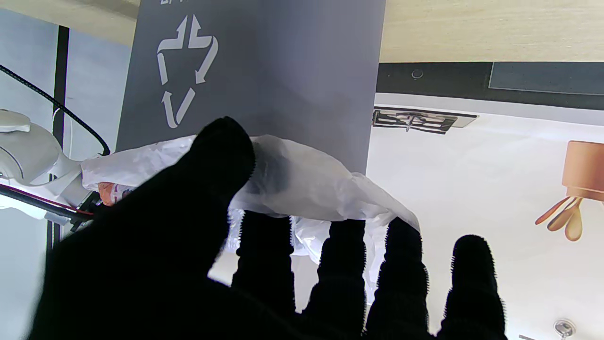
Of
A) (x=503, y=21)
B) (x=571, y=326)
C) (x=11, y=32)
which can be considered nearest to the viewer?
(x=503, y=21)

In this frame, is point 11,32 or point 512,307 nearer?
point 512,307

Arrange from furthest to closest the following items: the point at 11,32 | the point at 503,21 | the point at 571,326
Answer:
the point at 11,32
the point at 571,326
the point at 503,21

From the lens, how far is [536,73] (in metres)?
0.457

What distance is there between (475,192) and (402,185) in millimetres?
131

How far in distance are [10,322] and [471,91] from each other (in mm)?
1395

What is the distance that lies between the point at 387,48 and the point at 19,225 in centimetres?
110.9

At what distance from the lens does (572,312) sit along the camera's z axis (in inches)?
16.11

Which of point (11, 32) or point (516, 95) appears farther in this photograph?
point (11, 32)

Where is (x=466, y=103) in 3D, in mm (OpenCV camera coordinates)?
(311, -133, 499)

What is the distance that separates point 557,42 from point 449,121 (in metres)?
0.224

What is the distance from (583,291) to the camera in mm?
408

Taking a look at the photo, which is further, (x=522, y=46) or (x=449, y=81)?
(x=449, y=81)

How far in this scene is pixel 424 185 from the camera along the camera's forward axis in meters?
0.527

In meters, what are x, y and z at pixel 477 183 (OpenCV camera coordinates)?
(0.326, 0.022, 0.492)

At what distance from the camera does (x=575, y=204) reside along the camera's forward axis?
16.89 inches

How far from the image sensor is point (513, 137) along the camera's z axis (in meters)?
0.478

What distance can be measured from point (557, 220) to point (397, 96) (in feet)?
1.174

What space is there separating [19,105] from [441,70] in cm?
114.5

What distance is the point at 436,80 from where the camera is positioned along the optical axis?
1.736ft

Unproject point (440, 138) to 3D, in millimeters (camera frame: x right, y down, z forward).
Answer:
(274, -69, 526)

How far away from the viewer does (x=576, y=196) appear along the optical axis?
1.410 ft

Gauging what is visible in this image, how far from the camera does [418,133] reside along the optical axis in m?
0.544
